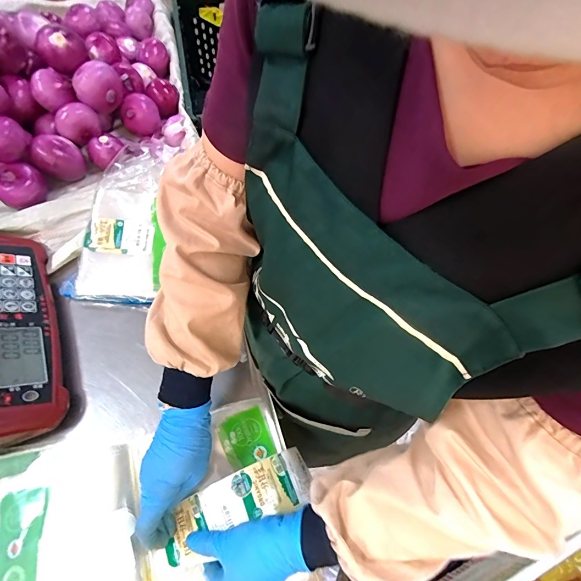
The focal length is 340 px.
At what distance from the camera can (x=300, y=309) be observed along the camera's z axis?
281 mm

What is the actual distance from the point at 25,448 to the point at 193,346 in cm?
28.7

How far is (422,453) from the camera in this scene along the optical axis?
315 mm

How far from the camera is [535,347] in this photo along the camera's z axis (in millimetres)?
192

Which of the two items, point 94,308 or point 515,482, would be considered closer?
point 515,482

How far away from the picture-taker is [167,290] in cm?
36.3

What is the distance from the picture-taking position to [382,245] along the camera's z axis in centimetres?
21.6

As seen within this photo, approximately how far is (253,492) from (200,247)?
29.4cm

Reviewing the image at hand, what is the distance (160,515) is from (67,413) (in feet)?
0.675

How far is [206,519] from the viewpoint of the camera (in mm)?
391

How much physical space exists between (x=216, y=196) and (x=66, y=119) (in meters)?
0.498

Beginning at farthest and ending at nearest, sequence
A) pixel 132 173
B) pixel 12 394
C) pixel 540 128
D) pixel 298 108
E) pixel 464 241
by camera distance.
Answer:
1. pixel 132 173
2. pixel 12 394
3. pixel 298 108
4. pixel 464 241
5. pixel 540 128

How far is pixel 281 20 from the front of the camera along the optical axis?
195 millimetres

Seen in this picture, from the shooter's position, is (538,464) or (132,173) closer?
(538,464)

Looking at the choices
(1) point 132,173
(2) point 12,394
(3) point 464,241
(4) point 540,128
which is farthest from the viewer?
(1) point 132,173

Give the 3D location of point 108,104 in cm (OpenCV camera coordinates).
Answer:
(-36.1, -36.9, 66.0)

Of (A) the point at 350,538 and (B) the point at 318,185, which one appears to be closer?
(B) the point at 318,185

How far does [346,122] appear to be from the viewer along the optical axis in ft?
0.660

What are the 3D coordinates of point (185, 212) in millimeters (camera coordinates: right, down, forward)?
(-107, -78, 338)

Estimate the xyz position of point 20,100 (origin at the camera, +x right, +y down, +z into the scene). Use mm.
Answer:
(-498, -350, 607)

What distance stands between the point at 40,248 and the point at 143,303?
20.0 centimetres

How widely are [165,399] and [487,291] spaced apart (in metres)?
0.346

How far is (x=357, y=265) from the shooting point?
22.9 cm
